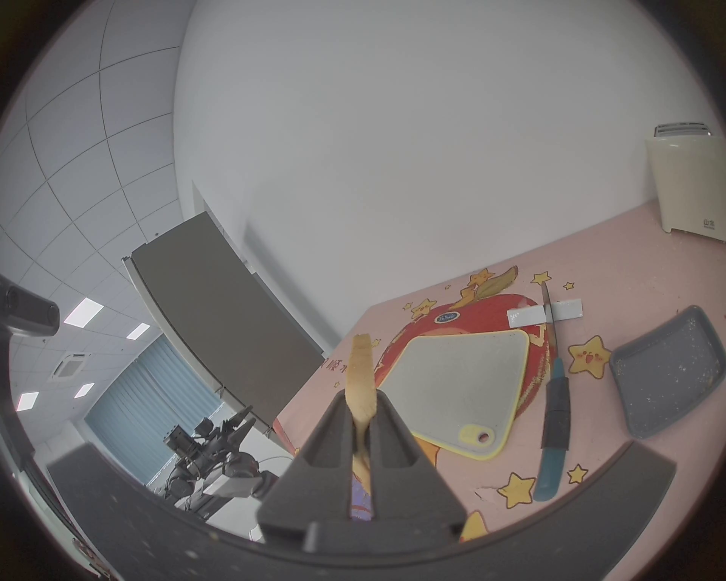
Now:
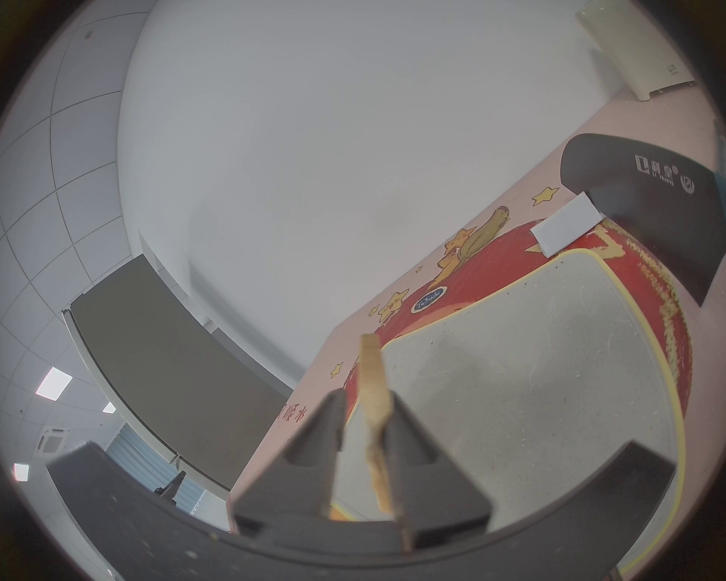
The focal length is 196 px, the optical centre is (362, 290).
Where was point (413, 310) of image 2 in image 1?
[436, 320]
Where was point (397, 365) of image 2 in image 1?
[419, 353]
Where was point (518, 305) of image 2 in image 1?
[485, 345]
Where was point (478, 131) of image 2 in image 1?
[520, 203]
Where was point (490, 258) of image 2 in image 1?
[489, 307]
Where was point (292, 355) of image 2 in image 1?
[327, 317]
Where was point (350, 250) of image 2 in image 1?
[400, 257]
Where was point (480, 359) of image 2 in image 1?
[459, 364]
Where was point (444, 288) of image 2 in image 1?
[458, 314]
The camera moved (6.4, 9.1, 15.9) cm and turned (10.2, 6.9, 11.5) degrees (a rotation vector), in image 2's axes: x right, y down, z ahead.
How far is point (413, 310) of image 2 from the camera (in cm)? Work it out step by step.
Match in image 1: (436, 320)
Lens distortion: small
Without the rotation = (436, 320) rotated by (-10.2, -6.9, -11.5) degrees = (420, 342)
Parallax in y = 342 - 310 = 32 px
Pixels from centre = 342 - 290 = 52 px
Depth = (focal length * move down - pixels from centre * move ahead) / parallax = (196 * 9.1 - 52 * 15.9) / 32 = (1783.6 - 826.8) / 32 = 956.8 / 32 = 29.9 cm
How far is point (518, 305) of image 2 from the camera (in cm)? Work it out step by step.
Match in image 1: (485, 345)
Lens distortion: too large to triangulate
Estimated depth ≈ 12.9 cm
